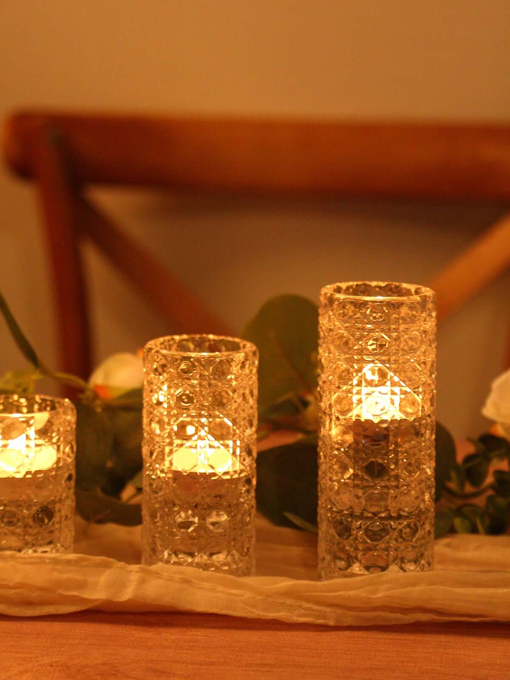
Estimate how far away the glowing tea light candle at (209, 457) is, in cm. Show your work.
Opposite edges: (170, 459), (240, 463)
Real size ~ 3.5 cm
Size in the image = sqrt((240 - 170)**2 + (463 - 459)**2) = 70 px
Focal length ~ 2270 px
Distance from the camera = focal length * real size / size in the image = 2270 * 3.5 / 70 = 113.5 cm
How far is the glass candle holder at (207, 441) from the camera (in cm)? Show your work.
Opposite edges: (201, 335), (196, 568)
Real size ~ 11.9 cm
Size in the image = sqrt((201 - 196)**2 + (568 - 335)**2) = 233 px
Distance from the camera = focal length * real size / size in the image = 2270 * 11.9 / 233 = 115.9 cm
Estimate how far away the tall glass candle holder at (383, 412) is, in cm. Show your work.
Opposite edges: (376, 282), (376, 572)
Real size ~ 14.7 cm
Size in the image = 572 - 282 = 290 px
Distance from the camera = focal length * real size / size in the image = 2270 * 14.7 / 290 = 115.1 cm
